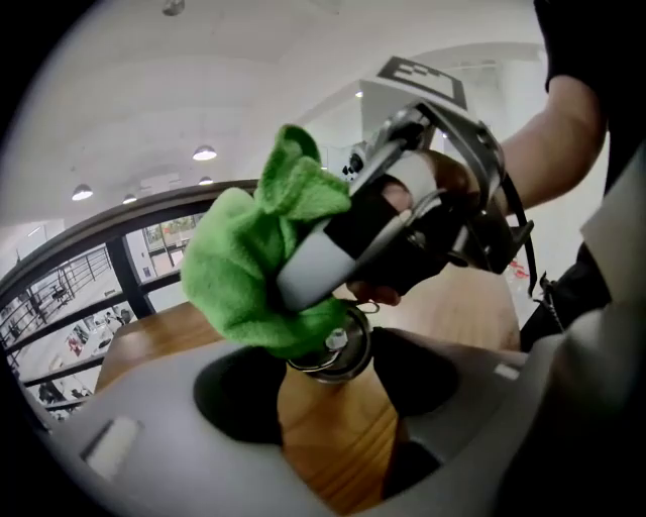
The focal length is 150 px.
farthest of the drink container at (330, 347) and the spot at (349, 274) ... spot at (349, 274)
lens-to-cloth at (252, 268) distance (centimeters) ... 7.2
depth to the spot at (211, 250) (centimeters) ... 6.4
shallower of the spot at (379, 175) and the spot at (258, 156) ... spot at (379, 175)
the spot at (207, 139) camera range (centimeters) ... 268.8
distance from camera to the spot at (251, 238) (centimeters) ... 7.1
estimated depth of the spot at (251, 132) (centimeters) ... 261.5
